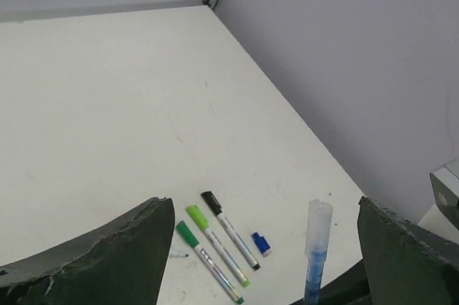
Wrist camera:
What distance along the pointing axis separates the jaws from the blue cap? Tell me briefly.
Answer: Approximately 179 millimeters.
